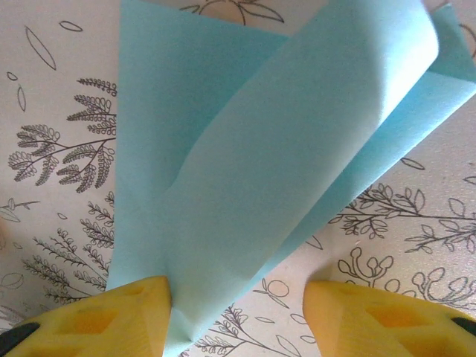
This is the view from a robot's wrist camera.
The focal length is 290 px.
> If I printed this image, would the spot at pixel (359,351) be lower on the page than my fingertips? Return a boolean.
true
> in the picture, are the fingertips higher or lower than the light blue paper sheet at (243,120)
lower
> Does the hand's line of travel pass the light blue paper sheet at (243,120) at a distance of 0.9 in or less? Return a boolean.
false
